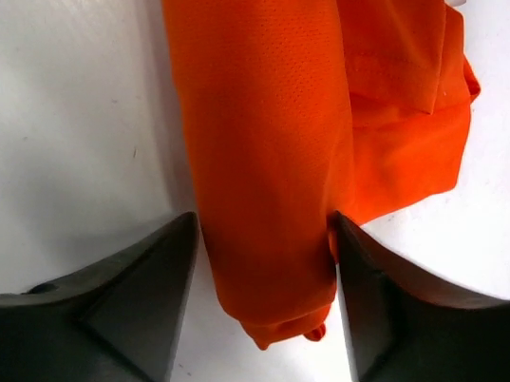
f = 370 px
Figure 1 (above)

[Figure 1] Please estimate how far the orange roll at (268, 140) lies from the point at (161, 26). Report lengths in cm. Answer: roughly 5.9 cm
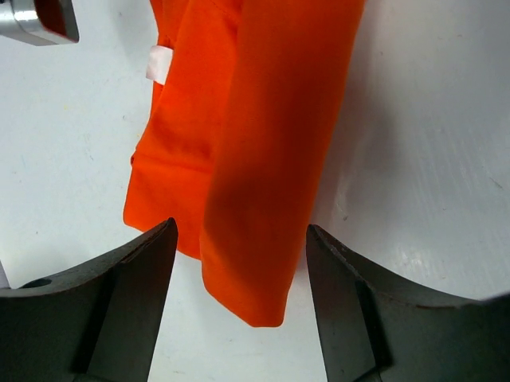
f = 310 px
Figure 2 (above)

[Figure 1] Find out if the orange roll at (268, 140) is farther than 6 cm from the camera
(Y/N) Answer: Y
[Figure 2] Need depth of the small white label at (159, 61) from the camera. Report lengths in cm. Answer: 23.2 cm or so.
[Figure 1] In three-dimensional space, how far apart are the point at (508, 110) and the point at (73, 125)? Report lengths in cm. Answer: Just about 31.1 cm.
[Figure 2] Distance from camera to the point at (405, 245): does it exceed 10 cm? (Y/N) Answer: Y
